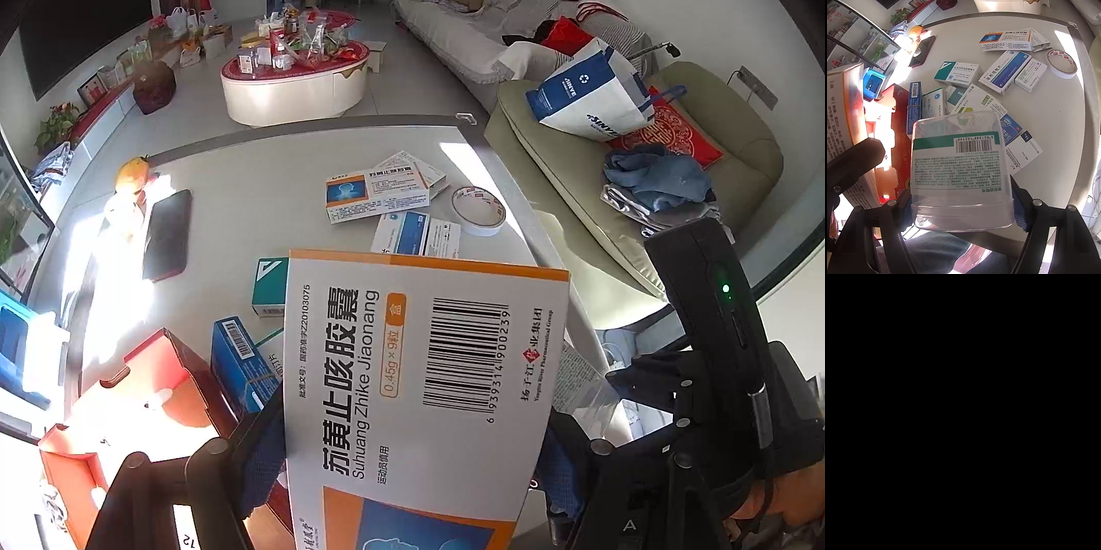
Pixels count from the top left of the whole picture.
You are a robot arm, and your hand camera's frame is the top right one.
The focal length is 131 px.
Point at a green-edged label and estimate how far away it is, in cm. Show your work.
Location: (958, 164)
Edge pixels: (954, 134), (960, 195)
Size in the image = sqrt((960 - 954)**2 + (195 - 134)**2) = 61 px
Actual size ~ 4.7 cm
Depth = focal length * actual size / size in the image = 131 * 4.7 / 61 = 10.1 cm
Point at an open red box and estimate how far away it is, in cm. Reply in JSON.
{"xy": [897, 126], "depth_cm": 29.0}
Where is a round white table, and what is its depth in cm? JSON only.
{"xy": [1060, 118], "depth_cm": 22.5}
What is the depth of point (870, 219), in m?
0.06
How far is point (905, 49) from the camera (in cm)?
42.8
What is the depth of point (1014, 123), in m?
0.24
